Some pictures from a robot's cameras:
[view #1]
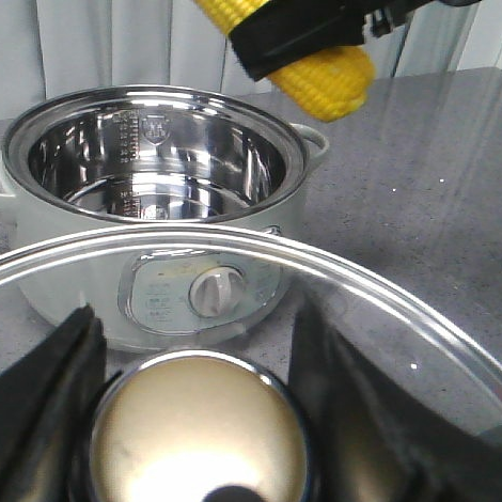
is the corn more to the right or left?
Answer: right
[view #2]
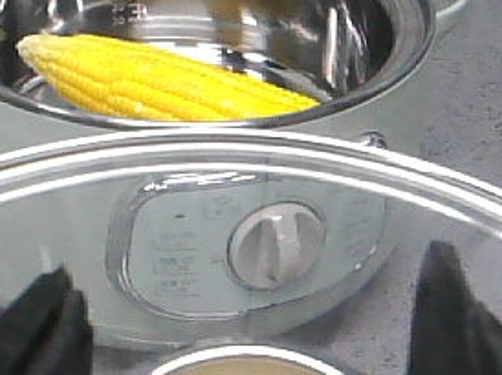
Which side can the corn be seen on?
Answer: left
